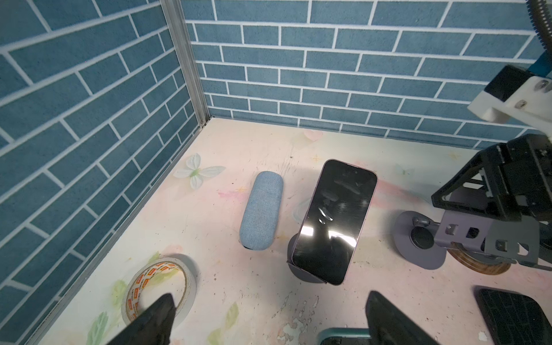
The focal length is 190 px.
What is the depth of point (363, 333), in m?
0.14
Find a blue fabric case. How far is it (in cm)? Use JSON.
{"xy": [262, 210], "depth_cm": 34.2}
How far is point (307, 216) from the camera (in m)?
0.27
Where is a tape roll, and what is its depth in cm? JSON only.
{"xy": [149, 273], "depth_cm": 30.0}
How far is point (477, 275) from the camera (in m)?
0.30
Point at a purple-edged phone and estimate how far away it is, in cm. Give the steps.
Location: (334, 220)
Edge pixels: (305, 214), (359, 233)
Apparent span = √((359 − 305)² + (233 − 214)²) = 57 px
True span ≈ 7.1 cm
Depth = focal length × true span / apparent span = 190 × 7.1 / 57 = 23.7 cm
